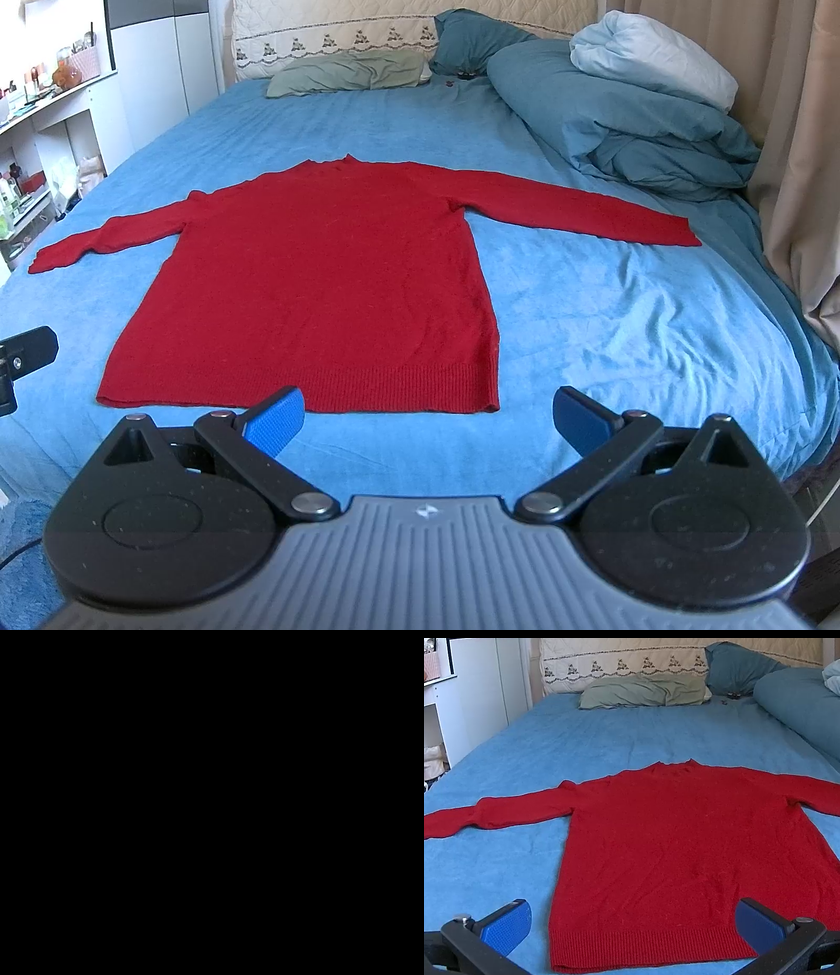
Operator: how far is it the red sweater at (679, 849) to the spot at (468, 653)
In mm, please. Tell me briefly.
Robot: 1355 millimetres or so.
Operator: The spot at (536, 779) further away than the red sweater at (679, 849)?
Robot: Yep.
Operator: What's the distance to the spot at (606, 849) from the camera position (mm)? Tell me briefly.
Robot: 481 millimetres.
Operator: Which is more close to camera, the spot at (734, 810) or the spot at (662, 844)? Answer in a sentence.
Robot: Pretty sure it's the spot at (662, 844).
